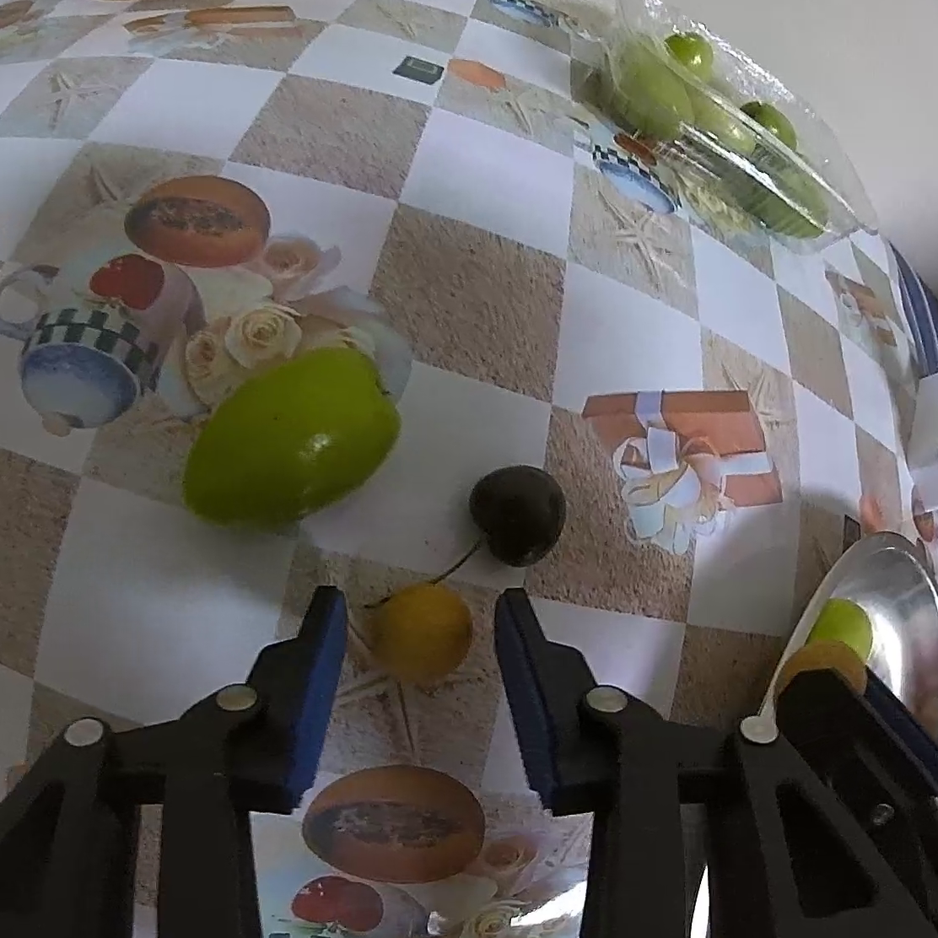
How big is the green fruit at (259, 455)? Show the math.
True span ≈ 5.2 cm
Opposite edges: (183, 493), (384, 395)
Span in pixels = sqrt((384 - 183)^2 + (493 - 395)^2) = 224 px
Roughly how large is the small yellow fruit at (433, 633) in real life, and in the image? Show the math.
True span ≈ 2.4 cm
Opposite edges: (372, 633), (471, 633)
Span in pixels = 471 - 372 = 99 px
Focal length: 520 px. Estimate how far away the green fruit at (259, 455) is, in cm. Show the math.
Distance = focal length * true span / span in pixels = 520 * 5.2 / 224 = 12.1 cm
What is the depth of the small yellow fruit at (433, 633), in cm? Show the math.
Distance = focal length * true span / span in pixels = 520 * 2.4 / 99 = 12.6 cm
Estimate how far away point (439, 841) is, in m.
0.12
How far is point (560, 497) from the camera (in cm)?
13.8
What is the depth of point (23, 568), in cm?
11.4
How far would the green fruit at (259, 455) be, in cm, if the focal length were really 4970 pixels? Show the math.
Distance = focal length * true span / span in pixels = 4970 * 5.2 / 224 = 115.4 cm
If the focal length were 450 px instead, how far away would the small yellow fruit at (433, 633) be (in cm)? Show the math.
Distance = focal length * true span / span in pixels = 450 * 2.4 / 99 = 10.9 cm
